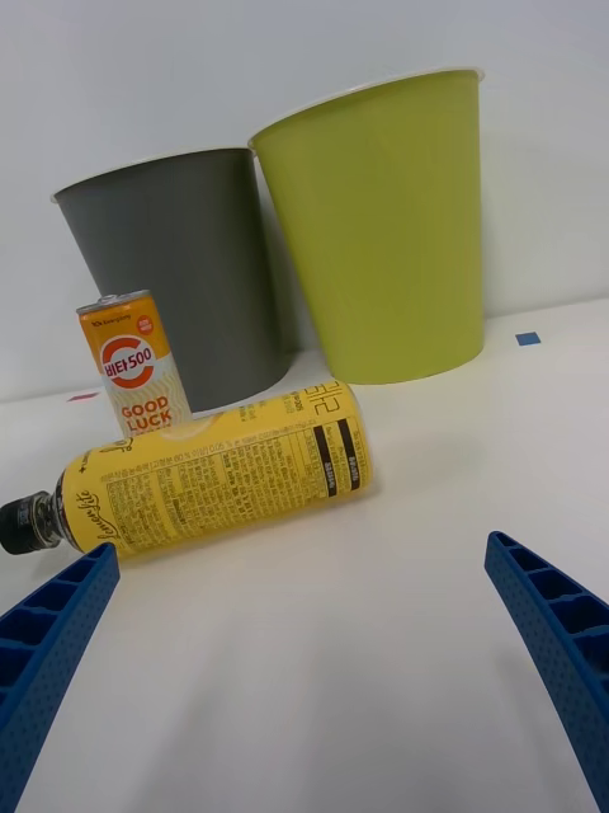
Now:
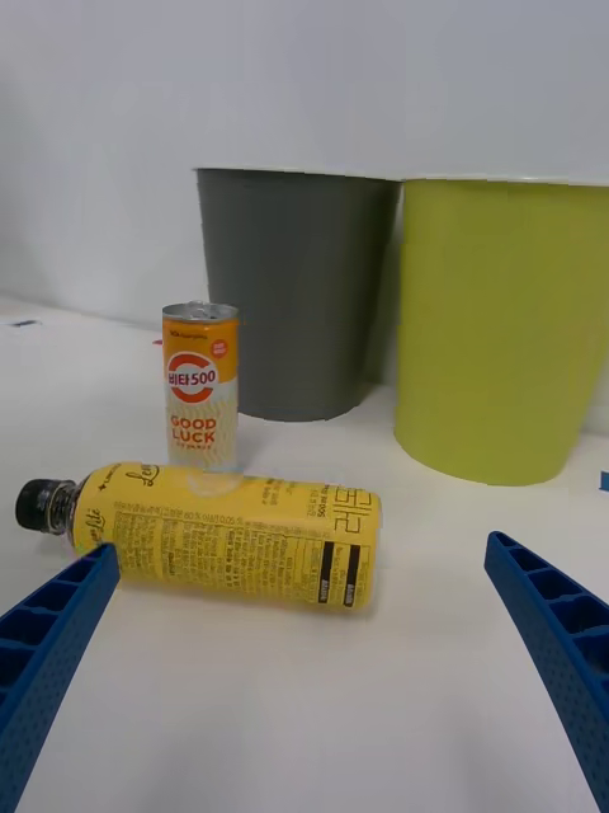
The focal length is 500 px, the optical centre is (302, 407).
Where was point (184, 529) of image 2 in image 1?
[179, 471]
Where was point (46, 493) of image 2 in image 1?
[25, 511]
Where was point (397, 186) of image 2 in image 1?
[249, 156]
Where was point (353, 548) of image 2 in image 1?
[340, 423]
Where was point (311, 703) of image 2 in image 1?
[360, 565]
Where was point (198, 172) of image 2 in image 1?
[57, 197]
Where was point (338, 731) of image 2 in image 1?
[394, 571]
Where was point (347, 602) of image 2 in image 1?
[354, 480]
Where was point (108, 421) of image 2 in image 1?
[55, 466]
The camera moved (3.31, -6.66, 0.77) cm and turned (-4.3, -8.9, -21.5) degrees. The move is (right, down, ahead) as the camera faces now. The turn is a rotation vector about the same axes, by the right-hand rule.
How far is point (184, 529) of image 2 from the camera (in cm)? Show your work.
In image 1: (179, 471)
Lens distortion: small
With the camera's turn undone = (179, 471) rotated by (4.3, 8.9, 21.5) degrees = (250, 399)
Parallax in y = 399 - 529 = -130 px
Pixels from centre = 399 - 407 = -8 px
Depth = (focal length × move down - pixels from centre × move ahead) / parallax = (500 × (-6.66) - (-8) × 0.77) / (-130) = (-3330 - (-6.16)) / (-130) = -3323.84 / (-130) = 25.6 cm
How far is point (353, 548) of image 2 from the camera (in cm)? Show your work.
In image 1: (340, 423)
Lens distortion: small
With the camera's turn undone = (340, 423) rotated by (4.3, 8.9, 21.5) degrees = (416, 414)
Parallax in y = 414 - 548 = -134 px
Pixels from centre = 414 - 407 = 7 px
Depth = (focal length × move down - pixels from centre × move ahead) / parallax = (500 × (-6.66) - 7 × 0.77) / (-134) = (-3330 - 5.39) / (-134) = -3335.39 / (-134) = 24.9 cm
